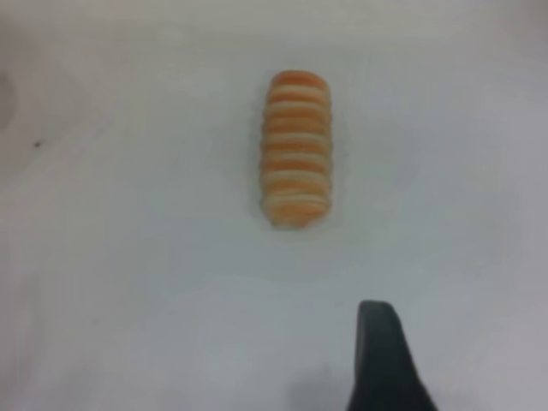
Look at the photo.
Q: Does the camera see point column 218, row 20 at a greater distance than the bread at column 294, row 147?
A: yes
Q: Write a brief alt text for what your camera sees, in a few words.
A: Ridged orange-brown bread-like item on a pale surface
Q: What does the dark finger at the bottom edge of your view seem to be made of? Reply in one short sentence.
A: It looks like black plastic or rubber.
Q: which one closer to camera, point column 108, row 234 or point column 381, row 38? Tell me briefly.
A: The nearer one is point column 108, row 234.
Q: What's the distance from my viewpoint to point column 334, row 373? Tell me briefly.
A: Depth: 42.1 cm.
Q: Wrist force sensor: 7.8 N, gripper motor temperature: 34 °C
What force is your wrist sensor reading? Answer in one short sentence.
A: My wrist force sensor reads 7.8 N.
Q: How far is point column 108, row 234 from point column 421, row 293? Tell me briefly.
A: They're about 27.3 cm apart.
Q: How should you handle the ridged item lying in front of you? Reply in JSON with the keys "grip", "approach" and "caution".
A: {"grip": "light pinch across the narrow sides", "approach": "from above, with the jaws either side of its middle", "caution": "it may be soft, so avoid squeezing hard"}
